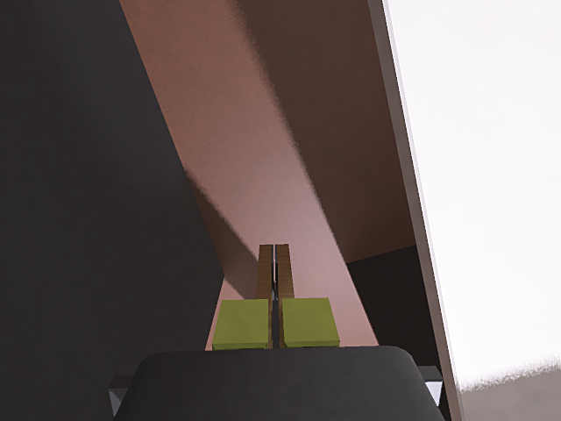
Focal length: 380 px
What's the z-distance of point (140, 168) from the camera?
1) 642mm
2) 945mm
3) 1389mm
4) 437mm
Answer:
1) 642mm
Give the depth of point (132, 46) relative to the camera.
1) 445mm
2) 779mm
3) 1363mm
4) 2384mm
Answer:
2) 779mm
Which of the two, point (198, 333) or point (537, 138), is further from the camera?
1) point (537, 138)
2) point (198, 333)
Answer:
2) point (198, 333)
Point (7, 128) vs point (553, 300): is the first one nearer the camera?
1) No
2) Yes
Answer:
1) No
